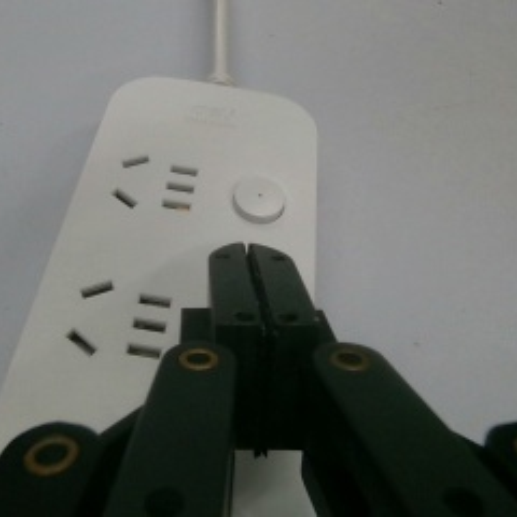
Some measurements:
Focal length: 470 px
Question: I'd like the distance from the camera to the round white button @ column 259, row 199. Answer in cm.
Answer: 13.0

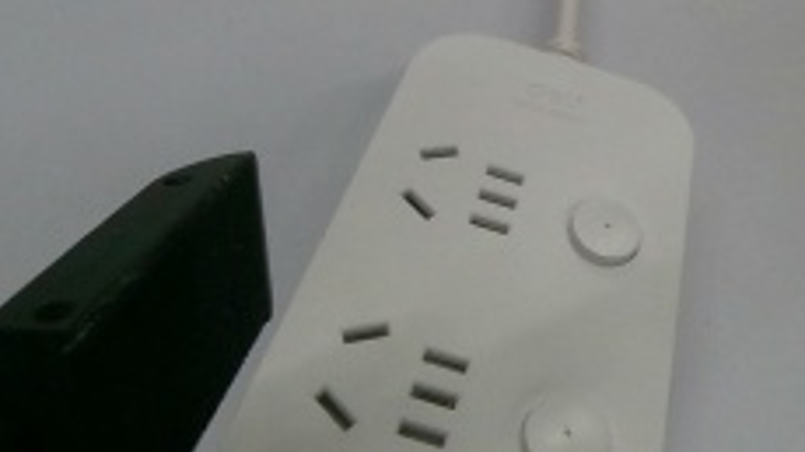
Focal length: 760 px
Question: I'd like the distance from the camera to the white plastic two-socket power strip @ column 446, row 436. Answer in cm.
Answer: 11.9

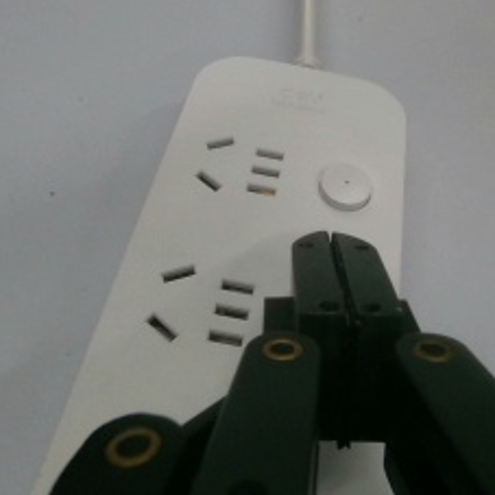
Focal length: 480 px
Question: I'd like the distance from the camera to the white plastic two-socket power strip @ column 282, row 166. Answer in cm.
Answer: 13.2

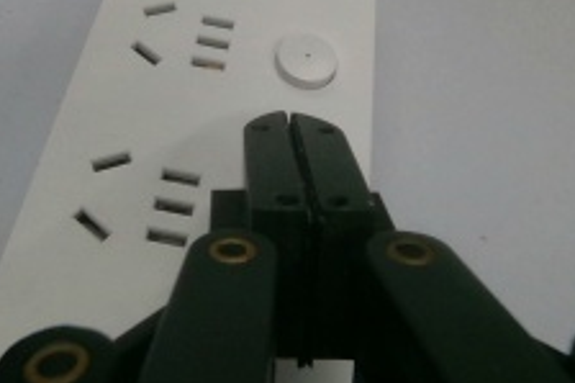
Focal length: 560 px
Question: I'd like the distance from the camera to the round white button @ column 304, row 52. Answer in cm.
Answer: 13.0

